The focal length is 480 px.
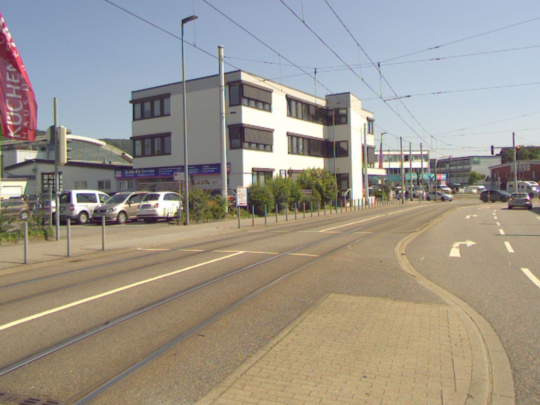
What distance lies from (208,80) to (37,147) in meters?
44.3

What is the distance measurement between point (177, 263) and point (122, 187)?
126 feet

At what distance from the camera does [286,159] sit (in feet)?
150

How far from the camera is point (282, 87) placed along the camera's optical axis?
45.3 meters

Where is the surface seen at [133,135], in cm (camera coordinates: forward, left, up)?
(4504, 1331, 625)

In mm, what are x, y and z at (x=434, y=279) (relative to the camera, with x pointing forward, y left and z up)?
(8837, -2863, -1288)

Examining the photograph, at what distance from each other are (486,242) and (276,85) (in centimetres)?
3232

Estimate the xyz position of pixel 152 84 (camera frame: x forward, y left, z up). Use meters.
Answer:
(43.65, 11.10, 10.71)

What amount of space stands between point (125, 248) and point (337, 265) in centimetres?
619

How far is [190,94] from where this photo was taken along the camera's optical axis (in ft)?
135

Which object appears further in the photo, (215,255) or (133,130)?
(133,130)

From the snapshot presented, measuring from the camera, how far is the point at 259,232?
17386 mm

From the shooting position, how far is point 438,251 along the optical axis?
12607 mm

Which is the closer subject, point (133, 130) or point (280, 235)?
point (280, 235)

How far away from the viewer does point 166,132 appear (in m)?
43.1

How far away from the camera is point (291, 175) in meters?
38.2

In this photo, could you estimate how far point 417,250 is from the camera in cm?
1294

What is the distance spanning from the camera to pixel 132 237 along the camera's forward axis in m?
15.2

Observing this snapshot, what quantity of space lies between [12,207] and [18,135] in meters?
2.44

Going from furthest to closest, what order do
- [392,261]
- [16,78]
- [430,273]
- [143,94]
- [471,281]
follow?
[143,94] > [16,78] > [392,261] > [430,273] > [471,281]

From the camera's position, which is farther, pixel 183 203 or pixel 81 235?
pixel 183 203

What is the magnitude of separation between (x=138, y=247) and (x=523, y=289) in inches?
360

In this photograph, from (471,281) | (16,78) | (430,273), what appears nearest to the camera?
(471,281)
